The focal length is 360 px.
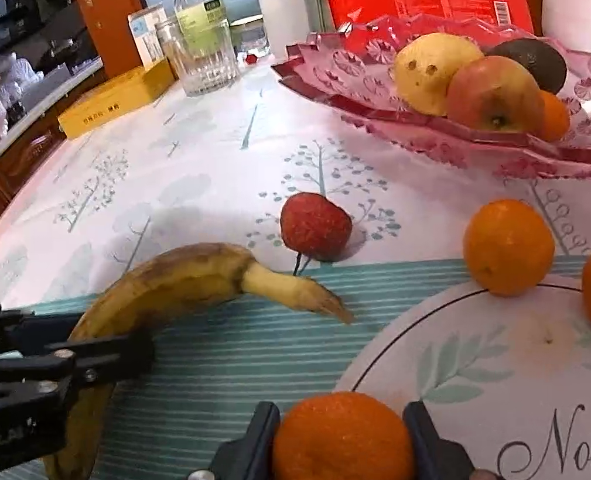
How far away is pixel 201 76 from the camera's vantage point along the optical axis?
410 mm

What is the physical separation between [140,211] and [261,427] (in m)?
0.208

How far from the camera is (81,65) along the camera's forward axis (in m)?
1.513

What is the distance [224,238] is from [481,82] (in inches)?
6.77

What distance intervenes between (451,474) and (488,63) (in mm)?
209

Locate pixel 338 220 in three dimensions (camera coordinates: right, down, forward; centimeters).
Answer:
(1.9, -0.9, 16.0)

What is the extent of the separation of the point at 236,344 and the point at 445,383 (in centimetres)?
9.1

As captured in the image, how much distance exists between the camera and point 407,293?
6.00 inches

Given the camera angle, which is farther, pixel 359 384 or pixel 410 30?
pixel 410 30

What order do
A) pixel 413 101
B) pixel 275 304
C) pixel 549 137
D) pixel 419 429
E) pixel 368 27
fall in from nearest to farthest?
1. pixel 419 429
2. pixel 275 304
3. pixel 549 137
4. pixel 413 101
5. pixel 368 27

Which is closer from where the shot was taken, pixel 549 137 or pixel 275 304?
pixel 275 304

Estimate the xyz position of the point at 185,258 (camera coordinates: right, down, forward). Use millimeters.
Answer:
(-46, 6, 145)

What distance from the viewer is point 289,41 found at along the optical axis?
1.499ft

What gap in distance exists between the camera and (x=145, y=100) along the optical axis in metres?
0.470

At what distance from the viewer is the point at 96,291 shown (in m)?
0.206

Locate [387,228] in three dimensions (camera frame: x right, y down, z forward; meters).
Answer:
(0.048, -0.007, 0.184)

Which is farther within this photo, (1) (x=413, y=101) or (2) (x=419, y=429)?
(1) (x=413, y=101)

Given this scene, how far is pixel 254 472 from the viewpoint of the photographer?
0.251 ft

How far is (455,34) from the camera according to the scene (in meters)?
0.281

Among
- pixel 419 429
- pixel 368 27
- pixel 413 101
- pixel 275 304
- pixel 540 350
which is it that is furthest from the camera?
pixel 368 27

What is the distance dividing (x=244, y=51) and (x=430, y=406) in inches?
21.53

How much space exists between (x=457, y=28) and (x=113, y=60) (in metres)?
0.628

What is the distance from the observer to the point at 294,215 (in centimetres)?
16.2
